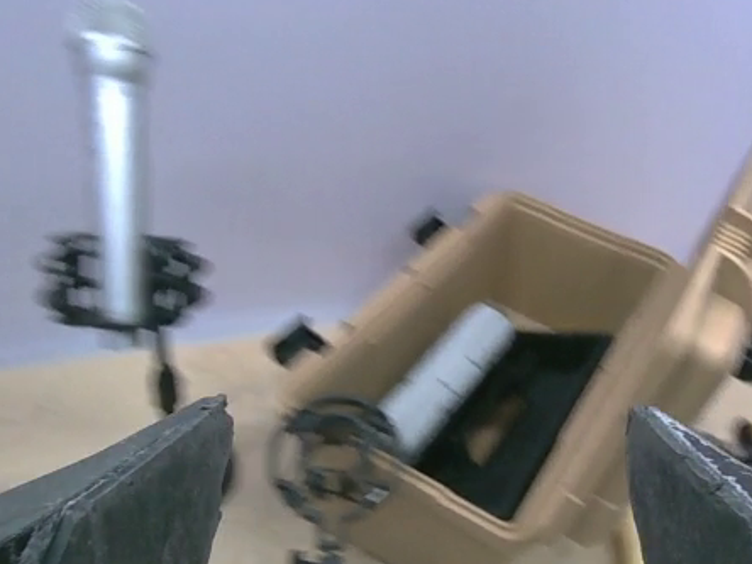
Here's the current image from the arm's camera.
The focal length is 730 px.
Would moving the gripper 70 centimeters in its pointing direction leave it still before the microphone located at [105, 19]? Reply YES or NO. NO
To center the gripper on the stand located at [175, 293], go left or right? left
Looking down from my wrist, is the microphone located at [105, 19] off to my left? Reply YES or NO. YES
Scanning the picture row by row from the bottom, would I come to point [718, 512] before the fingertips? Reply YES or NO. YES
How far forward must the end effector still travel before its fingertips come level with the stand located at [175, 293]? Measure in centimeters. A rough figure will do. 26
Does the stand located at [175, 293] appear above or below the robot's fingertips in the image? above
